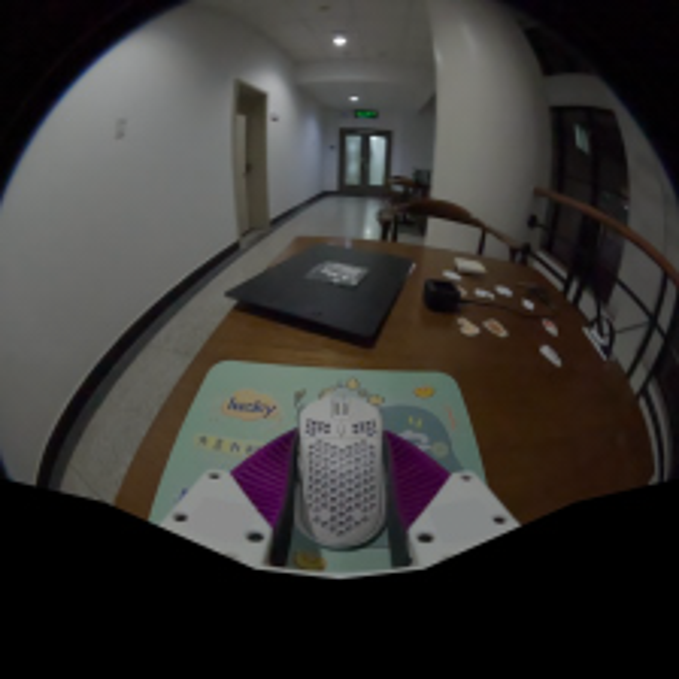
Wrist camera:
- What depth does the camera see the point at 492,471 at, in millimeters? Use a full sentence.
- The point at 492,471 is at a depth of 176 mm.
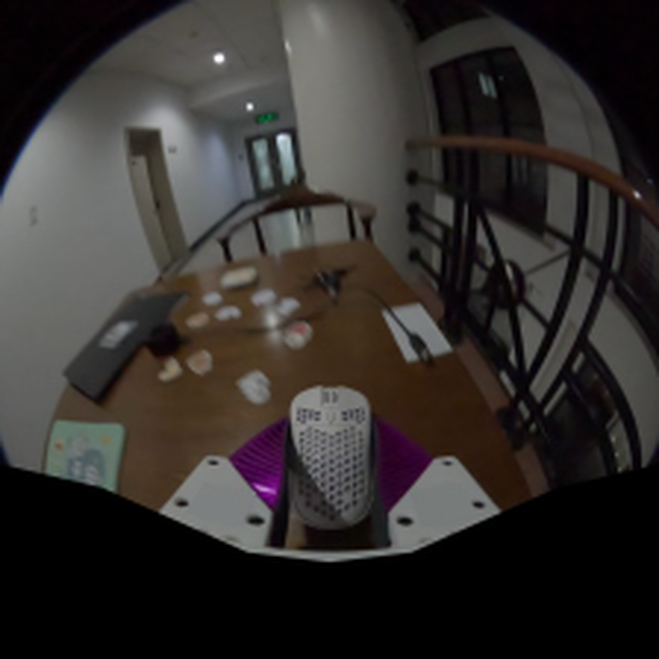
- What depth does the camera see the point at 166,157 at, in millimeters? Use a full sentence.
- The point at 166,157 is at a depth of 2364 mm.
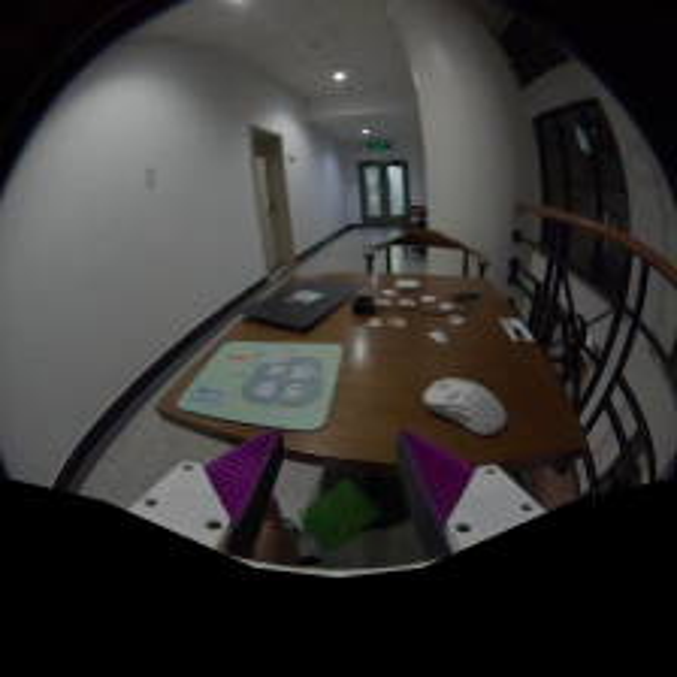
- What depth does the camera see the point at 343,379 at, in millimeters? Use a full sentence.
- The point at 343,379 is at a depth of 425 mm.
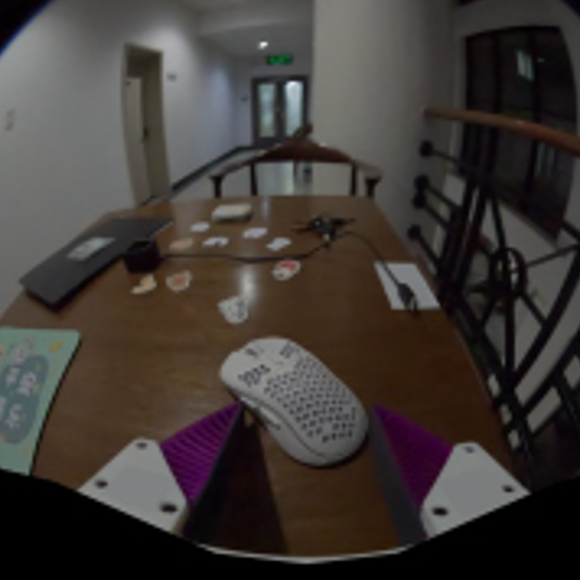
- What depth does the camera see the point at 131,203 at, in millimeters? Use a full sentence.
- The point at 131,203 is at a depth of 2699 mm.
